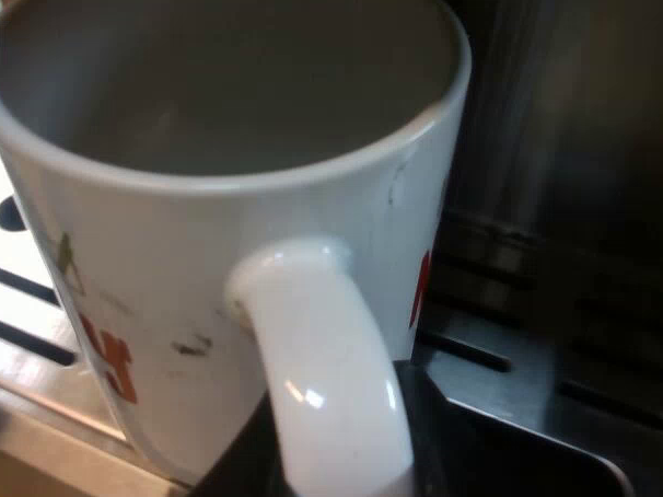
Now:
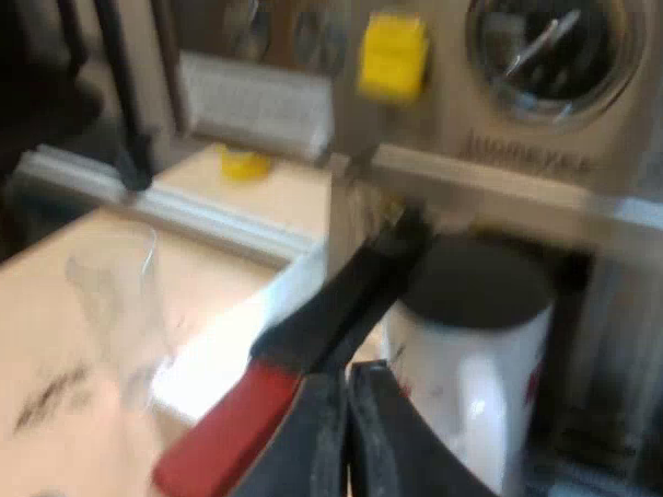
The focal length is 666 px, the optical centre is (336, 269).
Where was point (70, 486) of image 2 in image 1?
out of view
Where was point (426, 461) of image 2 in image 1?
on the gripper
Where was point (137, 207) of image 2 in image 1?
out of view
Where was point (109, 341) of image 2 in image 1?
out of view
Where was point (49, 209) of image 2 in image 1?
out of view
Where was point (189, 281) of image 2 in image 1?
out of view
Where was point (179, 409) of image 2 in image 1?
out of view
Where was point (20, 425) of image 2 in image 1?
out of view
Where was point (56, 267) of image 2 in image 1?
out of view
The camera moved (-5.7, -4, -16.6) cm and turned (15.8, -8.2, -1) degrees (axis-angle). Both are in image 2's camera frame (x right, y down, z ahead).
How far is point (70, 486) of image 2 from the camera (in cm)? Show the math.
In image 1: out of view, so can't triangulate
Estimated depth ~ 43.4 cm
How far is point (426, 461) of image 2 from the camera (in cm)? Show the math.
In image 1: it moves with the camera, so can't triangulate
Estimated depth ~ 8.8 cm
